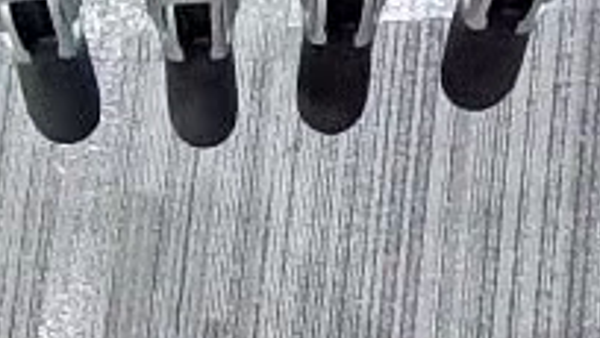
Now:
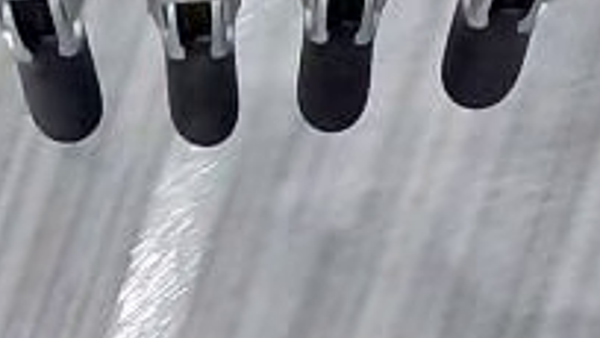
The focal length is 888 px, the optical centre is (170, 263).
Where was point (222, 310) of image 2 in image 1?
out of view
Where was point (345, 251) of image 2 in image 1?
out of view
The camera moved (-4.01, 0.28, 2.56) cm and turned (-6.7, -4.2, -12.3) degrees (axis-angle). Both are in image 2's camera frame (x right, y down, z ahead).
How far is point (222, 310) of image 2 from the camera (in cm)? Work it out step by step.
In image 1: out of view, so can't triangulate
Depth by eye ≈ 63.6 cm
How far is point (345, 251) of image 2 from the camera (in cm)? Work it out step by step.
In image 1: out of view, so can't triangulate
Depth by eye ≈ 60.9 cm
